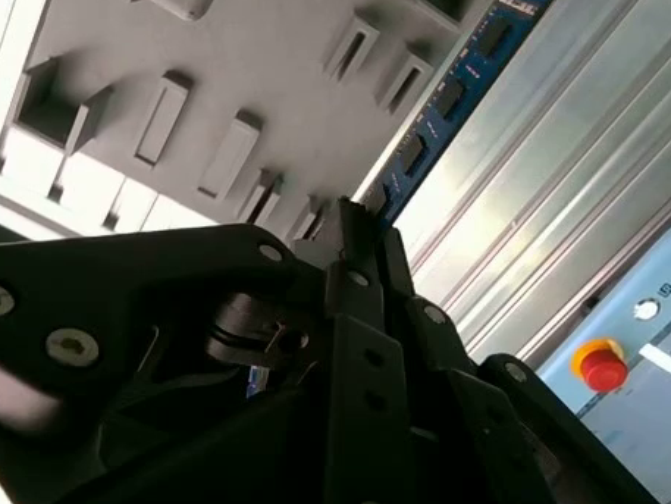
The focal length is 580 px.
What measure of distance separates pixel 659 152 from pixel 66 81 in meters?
0.371

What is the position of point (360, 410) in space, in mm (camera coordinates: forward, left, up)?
(84, -4, -23)

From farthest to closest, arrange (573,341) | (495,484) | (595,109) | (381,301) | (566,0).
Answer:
1. (573,341)
2. (595,109)
3. (566,0)
4. (381,301)
5. (495,484)

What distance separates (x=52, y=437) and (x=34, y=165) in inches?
14.02

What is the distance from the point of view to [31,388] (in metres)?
0.067

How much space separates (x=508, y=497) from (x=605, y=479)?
0.110 feet

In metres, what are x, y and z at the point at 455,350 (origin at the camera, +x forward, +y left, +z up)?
(0.123, -0.026, -0.021)

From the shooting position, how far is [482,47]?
0.516 ft

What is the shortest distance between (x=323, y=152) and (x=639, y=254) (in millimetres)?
234

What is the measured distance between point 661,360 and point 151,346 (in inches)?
16.61

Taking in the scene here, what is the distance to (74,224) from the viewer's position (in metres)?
0.397

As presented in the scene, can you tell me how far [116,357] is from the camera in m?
0.076

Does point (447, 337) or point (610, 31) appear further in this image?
point (610, 31)

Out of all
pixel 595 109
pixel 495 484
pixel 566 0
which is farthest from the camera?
pixel 595 109

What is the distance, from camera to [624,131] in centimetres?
37.1

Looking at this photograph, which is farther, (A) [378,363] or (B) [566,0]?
(B) [566,0]

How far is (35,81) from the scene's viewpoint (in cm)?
32.1

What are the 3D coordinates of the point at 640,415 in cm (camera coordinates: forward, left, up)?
(44.5, -23.6, -12.6)

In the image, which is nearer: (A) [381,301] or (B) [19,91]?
(A) [381,301]

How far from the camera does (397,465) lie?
77mm

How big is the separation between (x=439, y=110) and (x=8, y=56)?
29.8 cm

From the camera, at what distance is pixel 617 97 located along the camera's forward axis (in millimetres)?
361

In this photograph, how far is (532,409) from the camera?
0.380ft
